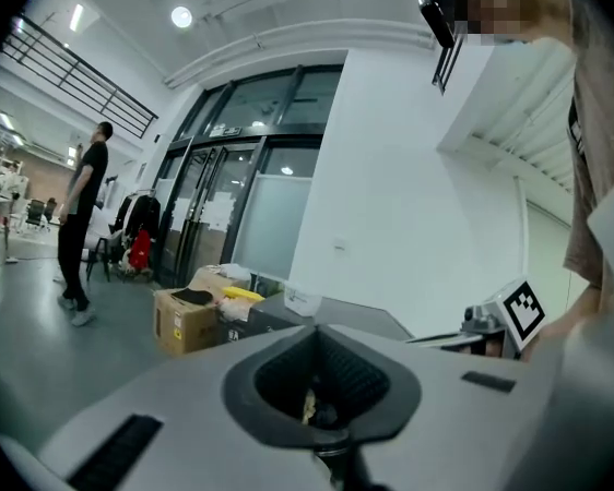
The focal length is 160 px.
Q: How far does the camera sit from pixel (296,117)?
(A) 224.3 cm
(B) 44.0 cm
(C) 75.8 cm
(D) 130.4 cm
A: (A) 224.3 cm
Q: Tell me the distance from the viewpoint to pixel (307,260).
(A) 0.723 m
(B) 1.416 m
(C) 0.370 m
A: (B) 1.416 m
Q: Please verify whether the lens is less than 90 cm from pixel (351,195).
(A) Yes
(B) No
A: (B) No
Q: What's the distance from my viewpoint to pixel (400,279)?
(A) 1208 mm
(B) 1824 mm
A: (A) 1208 mm
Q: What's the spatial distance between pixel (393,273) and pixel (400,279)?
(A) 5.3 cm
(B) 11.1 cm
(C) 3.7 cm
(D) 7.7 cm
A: (D) 7.7 cm
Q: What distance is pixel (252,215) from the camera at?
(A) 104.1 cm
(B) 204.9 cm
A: (B) 204.9 cm
